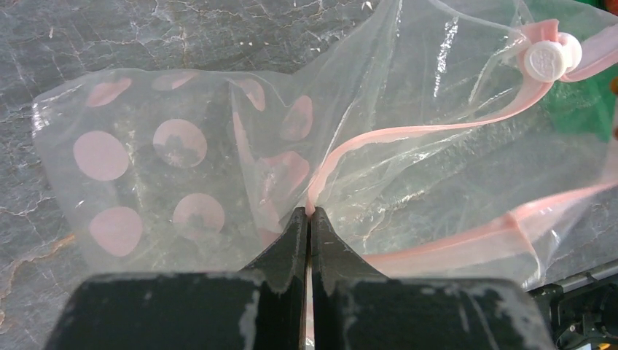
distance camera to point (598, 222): 42.8 centimeters
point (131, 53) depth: 23.0 centimeters
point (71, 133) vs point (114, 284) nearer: point (114, 284)
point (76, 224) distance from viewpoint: 21.9 centimeters
